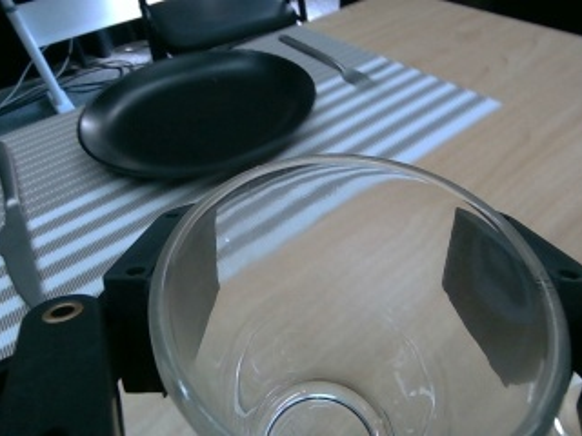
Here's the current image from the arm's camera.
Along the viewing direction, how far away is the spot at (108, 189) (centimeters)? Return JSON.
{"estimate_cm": 32.0}
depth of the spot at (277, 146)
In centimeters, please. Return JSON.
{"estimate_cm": 31.0}
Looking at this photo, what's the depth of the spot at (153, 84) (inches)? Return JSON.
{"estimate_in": 15.8}
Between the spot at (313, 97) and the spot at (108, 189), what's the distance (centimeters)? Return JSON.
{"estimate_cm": 19.0}
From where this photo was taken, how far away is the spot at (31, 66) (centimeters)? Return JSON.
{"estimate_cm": 175.2}
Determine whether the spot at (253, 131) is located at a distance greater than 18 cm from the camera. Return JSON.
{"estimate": true}
